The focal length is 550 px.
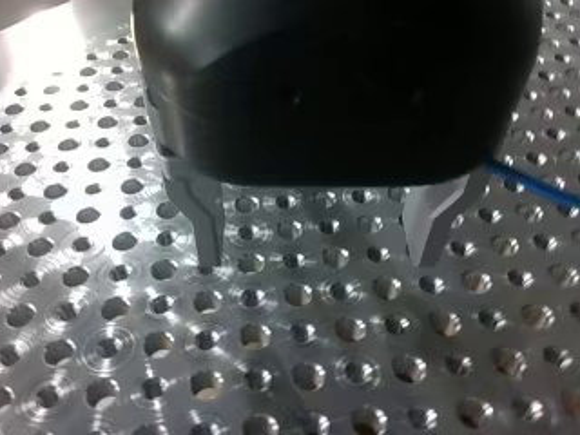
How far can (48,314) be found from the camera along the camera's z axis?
16.7 centimetres

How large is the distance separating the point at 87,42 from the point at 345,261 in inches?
7.51

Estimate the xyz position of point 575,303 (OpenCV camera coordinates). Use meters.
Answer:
(0.087, 0.026, 0.171)

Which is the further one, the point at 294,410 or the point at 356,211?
the point at 356,211

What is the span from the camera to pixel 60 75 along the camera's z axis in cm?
26.4

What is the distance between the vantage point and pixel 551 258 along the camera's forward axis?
184 millimetres

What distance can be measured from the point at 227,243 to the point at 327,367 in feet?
0.186

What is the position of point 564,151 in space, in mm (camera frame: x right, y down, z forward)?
(108, -26, 223)

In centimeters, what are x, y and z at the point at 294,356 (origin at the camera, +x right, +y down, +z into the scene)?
(0.1, 4.0, 15.7)

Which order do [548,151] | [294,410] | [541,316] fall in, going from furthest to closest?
1. [548,151]
2. [541,316]
3. [294,410]

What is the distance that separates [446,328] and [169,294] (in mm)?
86

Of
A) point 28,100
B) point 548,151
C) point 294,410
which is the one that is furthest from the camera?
point 28,100

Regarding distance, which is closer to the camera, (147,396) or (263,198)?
(147,396)

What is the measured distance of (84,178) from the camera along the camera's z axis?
212 millimetres

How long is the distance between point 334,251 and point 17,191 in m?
0.122

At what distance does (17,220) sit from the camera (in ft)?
0.644

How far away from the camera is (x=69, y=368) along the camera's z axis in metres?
0.154

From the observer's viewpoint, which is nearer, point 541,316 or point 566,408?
point 566,408

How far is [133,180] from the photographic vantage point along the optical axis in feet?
0.694

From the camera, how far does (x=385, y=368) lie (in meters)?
0.155

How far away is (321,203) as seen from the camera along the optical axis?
20.2 centimetres

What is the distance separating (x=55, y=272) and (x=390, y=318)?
10.9 cm

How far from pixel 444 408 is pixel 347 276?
0.164ft
